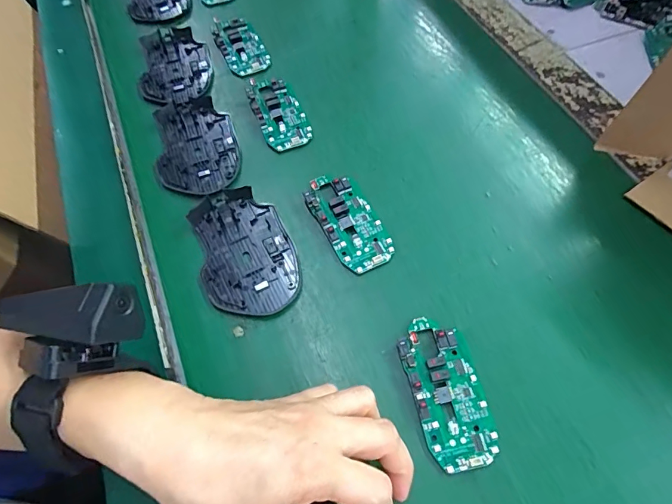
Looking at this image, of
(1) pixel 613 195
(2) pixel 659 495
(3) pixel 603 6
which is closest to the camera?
(2) pixel 659 495

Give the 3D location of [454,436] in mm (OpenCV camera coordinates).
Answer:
(75, 117, 267)

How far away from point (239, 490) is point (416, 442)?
0.12m

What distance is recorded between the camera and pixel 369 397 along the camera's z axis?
0.819ft

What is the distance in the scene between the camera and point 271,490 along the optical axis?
0.632 feet

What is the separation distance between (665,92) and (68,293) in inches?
16.15

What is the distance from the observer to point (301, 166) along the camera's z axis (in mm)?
384

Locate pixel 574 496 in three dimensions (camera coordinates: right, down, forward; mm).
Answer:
(140, 143, 245)

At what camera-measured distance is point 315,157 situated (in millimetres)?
390

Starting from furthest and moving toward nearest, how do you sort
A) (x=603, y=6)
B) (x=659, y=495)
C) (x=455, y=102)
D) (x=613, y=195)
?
1. (x=603, y=6)
2. (x=455, y=102)
3. (x=613, y=195)
4. (x=659, y=495)

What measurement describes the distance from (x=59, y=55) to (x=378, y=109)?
333mm

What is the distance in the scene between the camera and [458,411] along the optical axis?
274 millimetres

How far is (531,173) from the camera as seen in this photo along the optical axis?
0.37 meters

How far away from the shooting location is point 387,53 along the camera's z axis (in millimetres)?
450

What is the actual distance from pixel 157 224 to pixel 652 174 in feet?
1.37

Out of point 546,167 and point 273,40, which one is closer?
point 546,167

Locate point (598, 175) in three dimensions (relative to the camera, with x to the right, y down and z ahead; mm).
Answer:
(224, -65, 360)

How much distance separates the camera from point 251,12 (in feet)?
1.58

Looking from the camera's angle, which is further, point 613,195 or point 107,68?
point 107,68

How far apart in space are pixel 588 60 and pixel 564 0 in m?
0.09

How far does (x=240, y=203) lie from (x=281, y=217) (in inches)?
1.49

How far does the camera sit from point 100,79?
43.5cm

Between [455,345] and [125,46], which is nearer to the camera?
[455,345]
